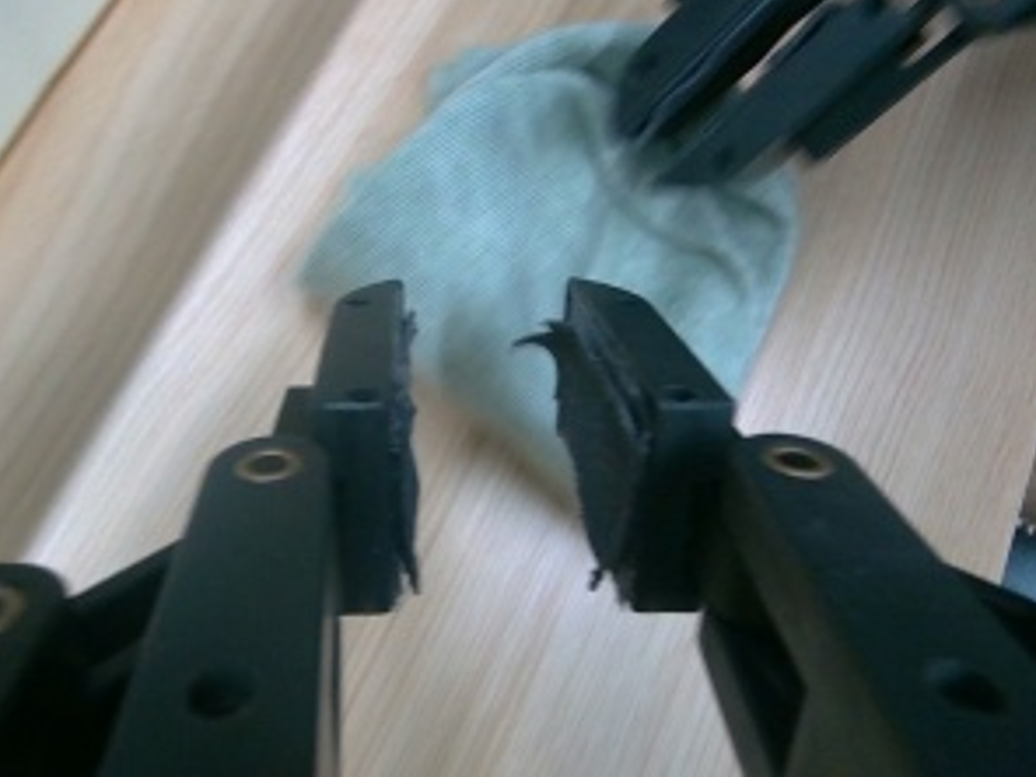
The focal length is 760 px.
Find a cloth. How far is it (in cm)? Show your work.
Position in the image: (512, 218)
Endpoints: (425, 116), (745, 377)
Size in the image = sqrt((745 - 425)^2 + (377 - 116)^2) = 413 px
True size ≈ 7.4 cm
Distance from the camera = focal length * true size / size in the image = 760 * 7.4 / 413 = 13.6 cm
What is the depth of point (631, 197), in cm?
13.6
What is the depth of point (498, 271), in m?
0.13
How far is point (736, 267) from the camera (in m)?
0.14
